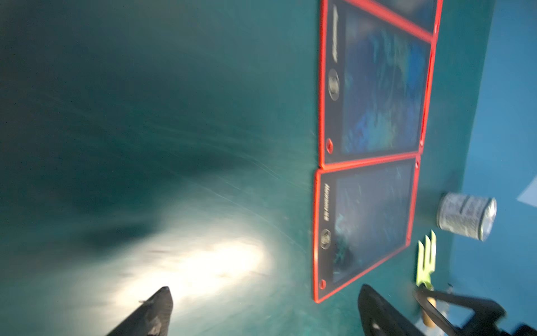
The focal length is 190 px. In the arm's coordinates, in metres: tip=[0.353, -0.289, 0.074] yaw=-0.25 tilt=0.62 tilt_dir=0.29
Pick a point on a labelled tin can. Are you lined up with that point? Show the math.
Labelled tin can: at (467, 214)
Going straight down, the gripper lands at: (224, 238)
Offset right in the image ~ 0.418 m
Offset up in the image ~ -0.043 m, ignoring height (the point only appears above the landing spot because of the viewpoint)
Image right, in the arm's axes = (cos(yaw), sin(yaw)) = (cos(-0.25), sin(-0.25)) = (0.969, -0.247)
Image up, in the arm's axes = (-sin(yaw), cos(yaw)) = (0.247, 0.969)
Move = offset right * image right + offset up * image up = 0.418 * (0.969, -0.247) + (-0.043) * (0.247, 0.969) = (0.394, -0.145) m
Goal = tip + move = (0.353, -0.289) + (0.394, -0.145) = (0.747, -0.434) m
Length of the move = sqrt(0.394**2 + (-0.145)**2) = 0.420 m
Lined up (within 0.02 m)? 0.420 >= 0.02, so no
